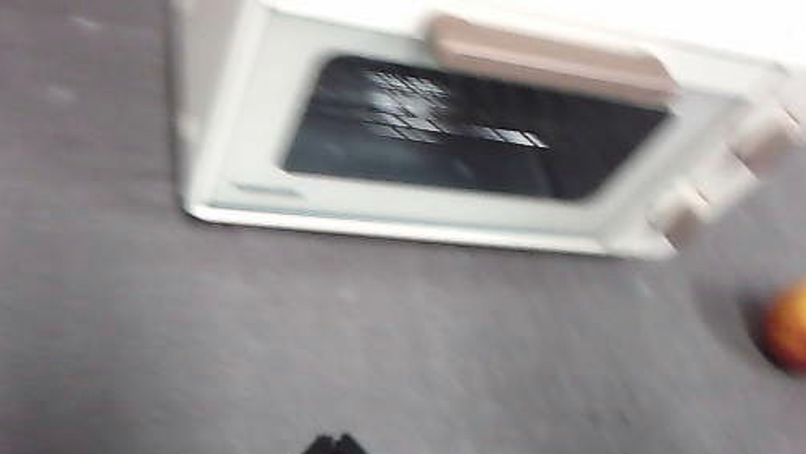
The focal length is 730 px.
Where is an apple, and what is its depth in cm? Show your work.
Pixel: (803, 325)
Edges: (798, 281), (798, 372)
Span in pixels = 372 - 281 = 91 px
Actual span: about 7.0 cm
Distance from the camera = focal length * actual span / span in pixels = 730 * 7.0 / 91 = 56.2 cm
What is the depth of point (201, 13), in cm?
42.2
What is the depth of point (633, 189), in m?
0.487
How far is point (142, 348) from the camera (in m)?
0.411
